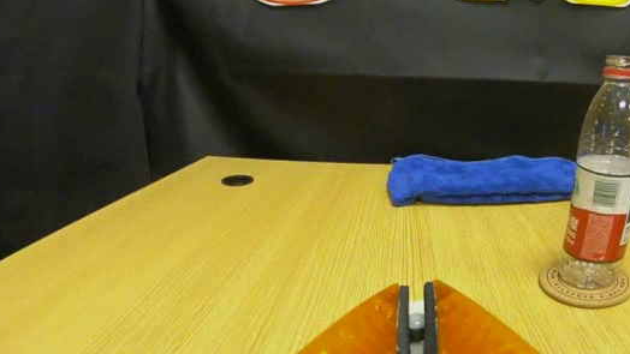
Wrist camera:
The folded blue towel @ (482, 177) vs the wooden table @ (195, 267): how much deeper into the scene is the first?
Roughly 15.5 cm
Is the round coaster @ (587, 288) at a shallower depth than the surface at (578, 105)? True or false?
True
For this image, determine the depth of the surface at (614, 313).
Roughly 21.1 cm
